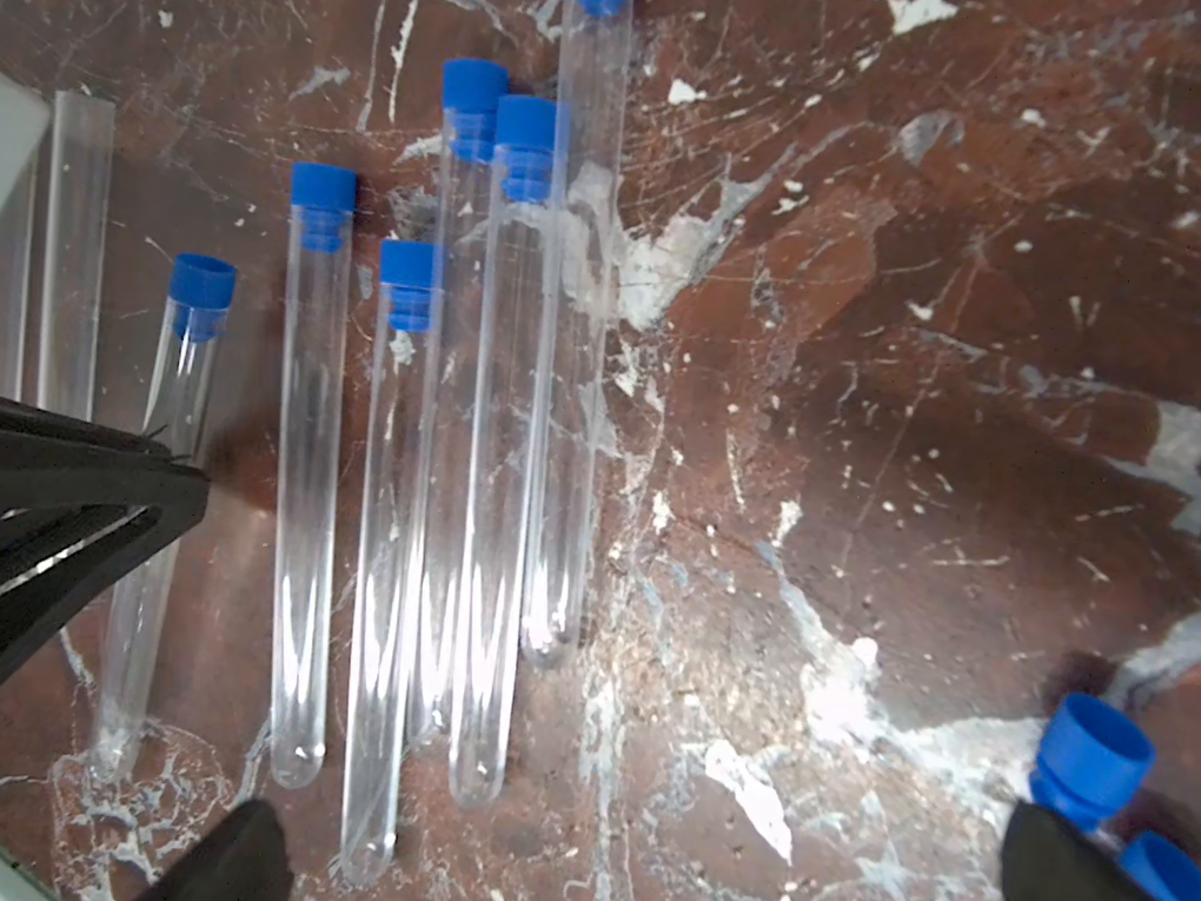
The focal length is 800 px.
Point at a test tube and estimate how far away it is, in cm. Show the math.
Position in the image: (322, 184)
Edge pixels: (294, 787), (324, 165)
Size in the image = √((324 - 294)² + (787 - 165)²) = 623 px
Actual size ≈ 16.5 cm
Depth = focal length · actual size / size in the image = 800 · 16.5 / 623 = 21.2 cm
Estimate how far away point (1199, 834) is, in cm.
14.3
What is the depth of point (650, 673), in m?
0.185
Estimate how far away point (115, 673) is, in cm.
26.5
